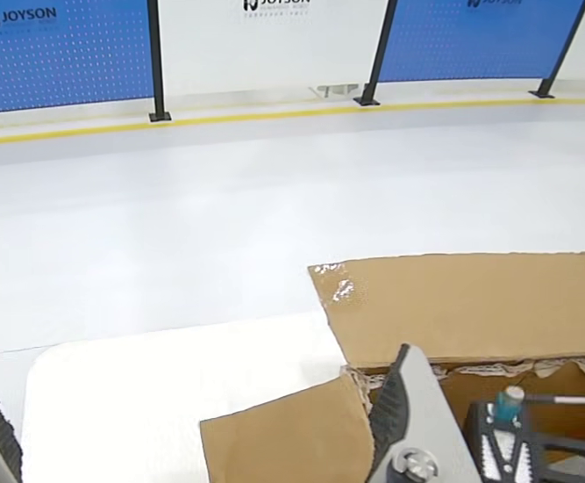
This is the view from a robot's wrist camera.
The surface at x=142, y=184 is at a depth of 213cm.
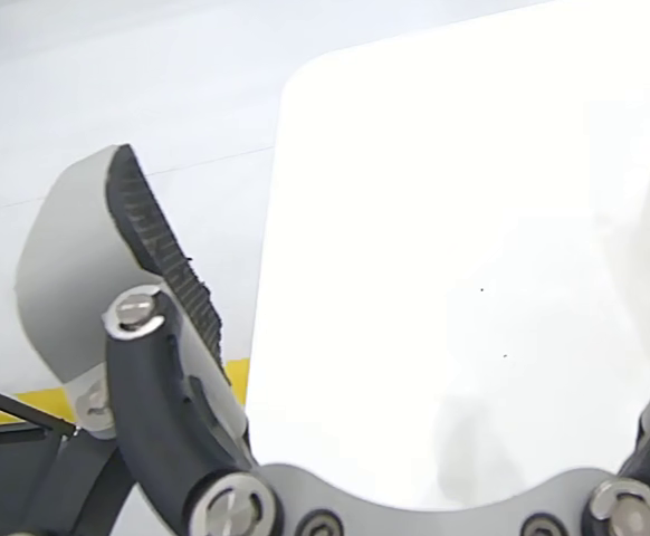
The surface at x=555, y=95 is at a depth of 37cm.
